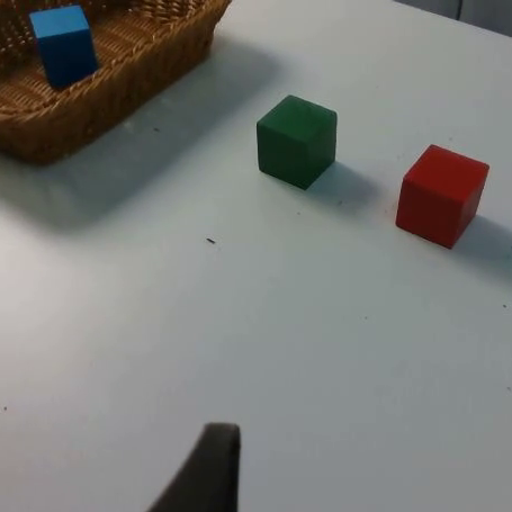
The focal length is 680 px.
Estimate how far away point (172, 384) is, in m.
0.46
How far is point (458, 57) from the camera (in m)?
0.72
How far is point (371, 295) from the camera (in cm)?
50.8
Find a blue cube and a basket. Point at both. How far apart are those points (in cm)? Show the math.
Blue cube: pixel (63, 43), depth ≈ 64.4 cm
Basket: pixel (150, 61), depth ≈ 62.6 cm
Difference across the image ≈ 8.6 cm
Depth difference = 64.4 - 62.6 = 1.8 cm
Straight-line distance = sqrt(difference across the image^2 + depth difference^2) = sqrt(8.6^2 + 1.8^2) = 8.8 cm
